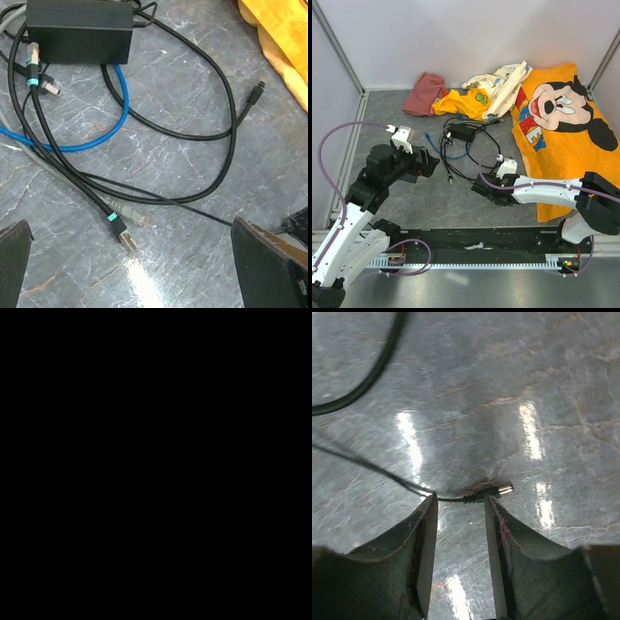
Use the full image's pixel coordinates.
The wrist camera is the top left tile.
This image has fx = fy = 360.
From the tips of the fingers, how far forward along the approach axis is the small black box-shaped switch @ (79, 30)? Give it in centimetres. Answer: 25.7 centimetres in the pointing direction.
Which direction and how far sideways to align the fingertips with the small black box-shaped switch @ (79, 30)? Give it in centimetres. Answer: Just about 5.2 centimetres left.
